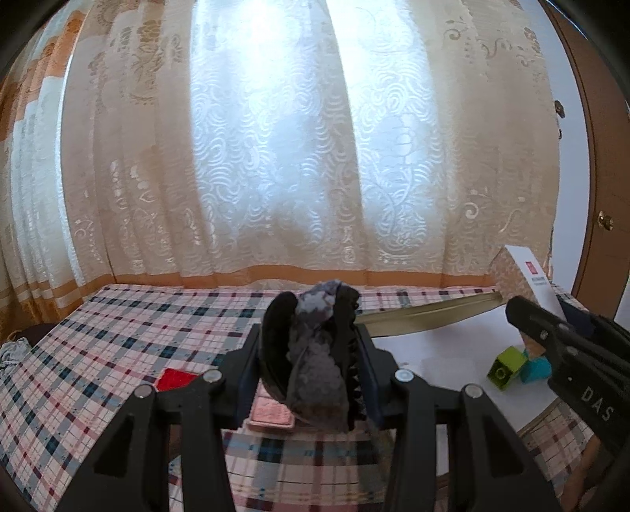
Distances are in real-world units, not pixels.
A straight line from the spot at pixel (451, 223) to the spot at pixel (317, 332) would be 383 mm long.
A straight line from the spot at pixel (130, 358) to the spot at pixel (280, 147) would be 399 mm long.
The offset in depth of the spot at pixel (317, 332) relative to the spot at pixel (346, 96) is -189 mm.
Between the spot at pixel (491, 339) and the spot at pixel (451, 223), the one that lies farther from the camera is the spot at pixel (451, 223).
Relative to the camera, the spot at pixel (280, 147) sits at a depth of 360 mm.
